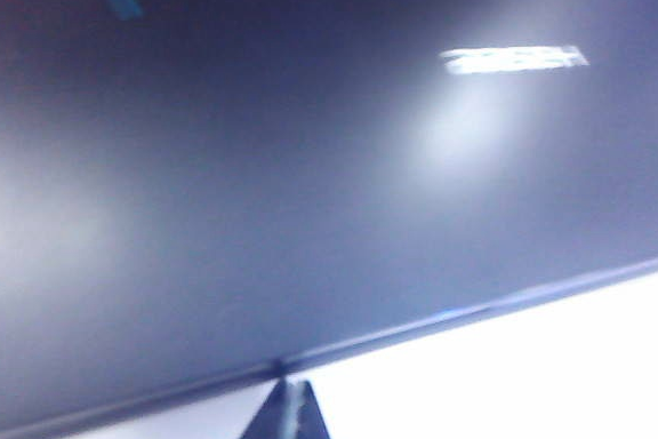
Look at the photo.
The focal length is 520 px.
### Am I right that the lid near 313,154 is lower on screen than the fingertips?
No.

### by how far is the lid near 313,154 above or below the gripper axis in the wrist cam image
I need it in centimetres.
2.0 centimeters up in the wrist view.

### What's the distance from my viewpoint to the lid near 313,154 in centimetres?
13.3 centimeters from the camera.

